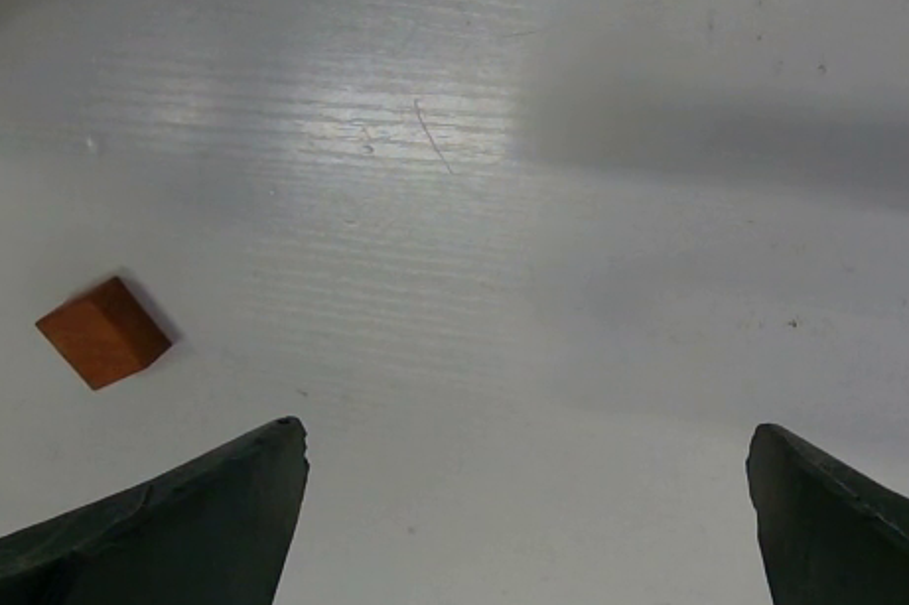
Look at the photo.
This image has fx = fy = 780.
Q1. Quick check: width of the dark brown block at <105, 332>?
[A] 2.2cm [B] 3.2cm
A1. [B] 3.2cm

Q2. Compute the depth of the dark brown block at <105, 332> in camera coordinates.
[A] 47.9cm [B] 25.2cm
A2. [B] 25.2cm

